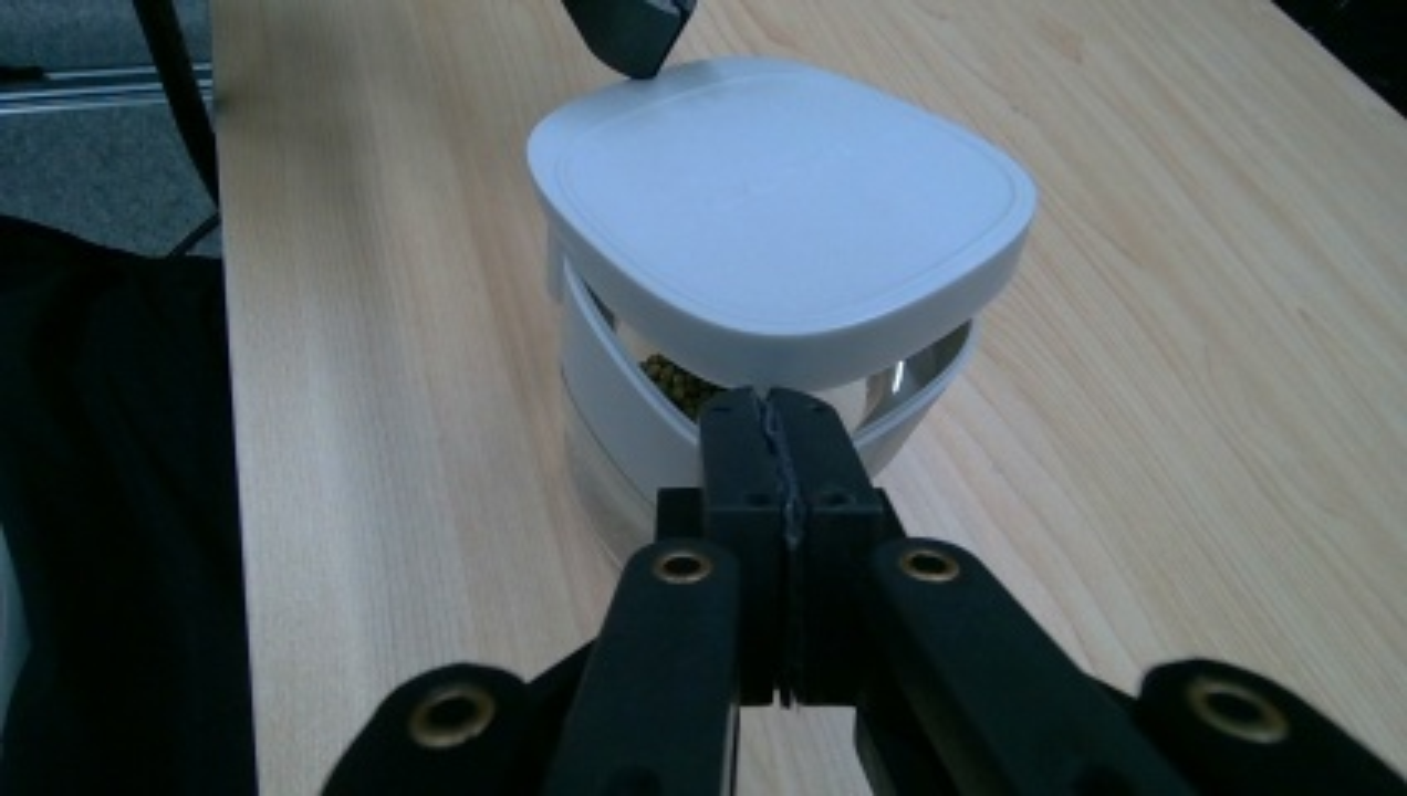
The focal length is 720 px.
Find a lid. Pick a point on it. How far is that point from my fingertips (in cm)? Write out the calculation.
Where the fingertips would meet: at (759, 439), depth ~ 11.2 cm
Lid: at (788, 220), depth ~ 12.6 cm
Forward = object depth - fingertip depth = 12.6 - 11.2 = 1.4 cm
Right of the fingertips ~ 0.6 cm
Down from the fingertips ~ -3.7 cm
Distance = sqrt(forward**2 + right**2 + down**2) = sqrt(1.4**2 + 0.6**2 + (-3.7)**2) = 4.0 cm
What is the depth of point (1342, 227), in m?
0.358
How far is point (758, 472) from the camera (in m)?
0.085
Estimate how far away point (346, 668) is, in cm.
19.1
